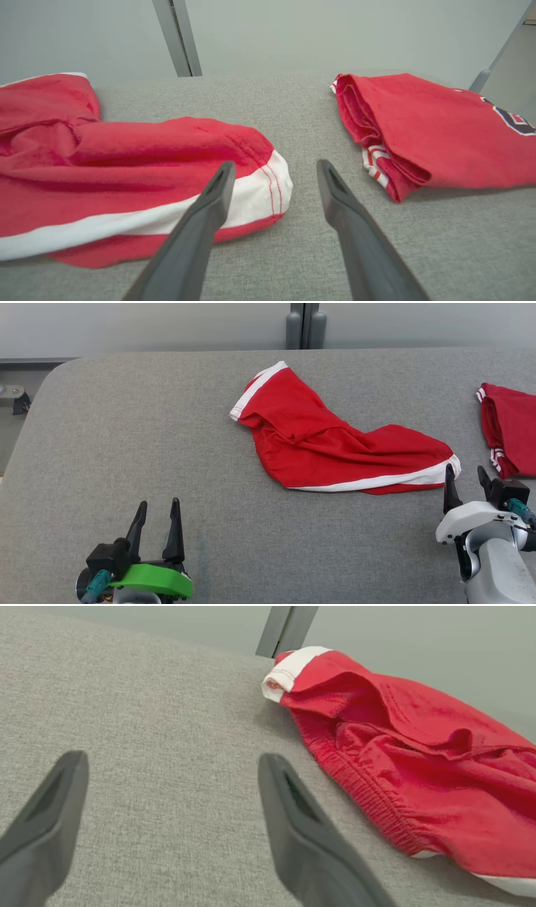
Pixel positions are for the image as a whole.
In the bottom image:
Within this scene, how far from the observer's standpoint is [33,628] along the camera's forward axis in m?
0.340

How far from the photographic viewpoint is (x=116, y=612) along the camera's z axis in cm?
67.4

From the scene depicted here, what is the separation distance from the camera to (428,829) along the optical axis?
248 millimetres

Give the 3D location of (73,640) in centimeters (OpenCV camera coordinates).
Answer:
(-16.8, -10.2, 34.1)

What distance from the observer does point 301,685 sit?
0.971ft

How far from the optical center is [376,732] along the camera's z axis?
294mm

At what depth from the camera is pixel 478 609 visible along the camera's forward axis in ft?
2.612

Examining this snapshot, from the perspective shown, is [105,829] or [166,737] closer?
[105,829]

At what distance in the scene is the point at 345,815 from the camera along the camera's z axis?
270 millimetres

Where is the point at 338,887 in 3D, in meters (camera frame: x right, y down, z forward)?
(0.011, 0.022, 0.075)

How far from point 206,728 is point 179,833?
0.099m

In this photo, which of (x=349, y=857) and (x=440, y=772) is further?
(x=440, y=772)

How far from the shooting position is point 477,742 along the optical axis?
0.966ft

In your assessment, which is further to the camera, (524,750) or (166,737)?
(524,750)

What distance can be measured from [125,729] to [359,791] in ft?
0.485

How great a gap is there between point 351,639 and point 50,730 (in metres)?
0.644

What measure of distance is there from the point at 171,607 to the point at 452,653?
50.5cm
